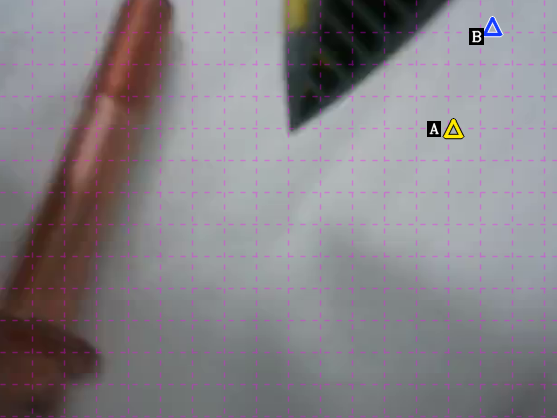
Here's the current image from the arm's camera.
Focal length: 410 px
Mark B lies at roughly 11.3 cm from the camera.
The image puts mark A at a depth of 12.4 cm.
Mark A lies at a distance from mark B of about 2.8 cm.
